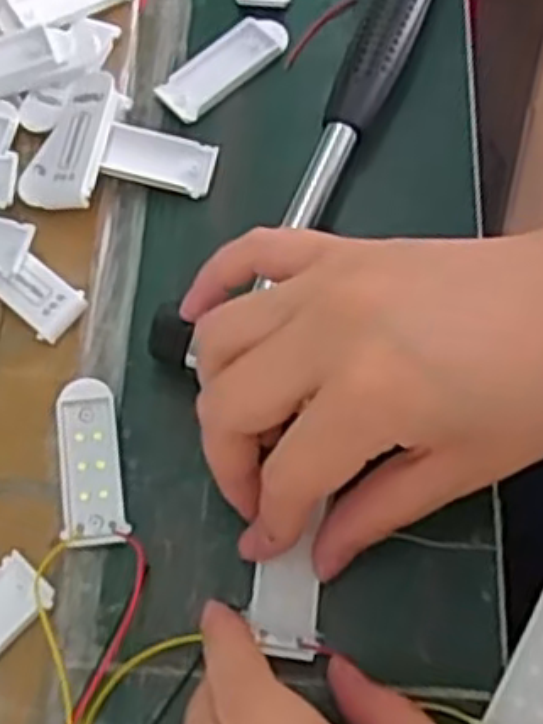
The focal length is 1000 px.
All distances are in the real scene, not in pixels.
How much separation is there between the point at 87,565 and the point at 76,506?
0.019 meters

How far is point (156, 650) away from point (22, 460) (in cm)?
7.8

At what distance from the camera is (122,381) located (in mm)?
351

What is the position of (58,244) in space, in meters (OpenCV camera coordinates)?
(-0.080, -0.044, 0.367)

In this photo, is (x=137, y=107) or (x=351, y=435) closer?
(x=351, y=435)

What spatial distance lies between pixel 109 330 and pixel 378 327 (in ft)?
0.414

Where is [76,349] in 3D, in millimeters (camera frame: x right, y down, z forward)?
(-70, -5, 353)

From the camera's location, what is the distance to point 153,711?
30.6 cm

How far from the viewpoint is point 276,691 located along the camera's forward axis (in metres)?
0.255

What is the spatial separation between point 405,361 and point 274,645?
104 mm

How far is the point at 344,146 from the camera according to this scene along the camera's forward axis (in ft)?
1.215

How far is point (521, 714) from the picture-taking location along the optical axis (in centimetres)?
29.9

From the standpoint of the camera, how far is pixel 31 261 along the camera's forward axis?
0.359 m

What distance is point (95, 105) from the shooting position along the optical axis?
376 millimetres

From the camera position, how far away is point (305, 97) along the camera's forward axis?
0.394 m

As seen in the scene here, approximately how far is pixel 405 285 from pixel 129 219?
0.142 m

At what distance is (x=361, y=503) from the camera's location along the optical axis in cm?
30.0

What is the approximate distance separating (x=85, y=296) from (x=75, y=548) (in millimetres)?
90

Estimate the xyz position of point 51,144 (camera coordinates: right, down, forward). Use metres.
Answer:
(-0.085, -0.084, 0.377)
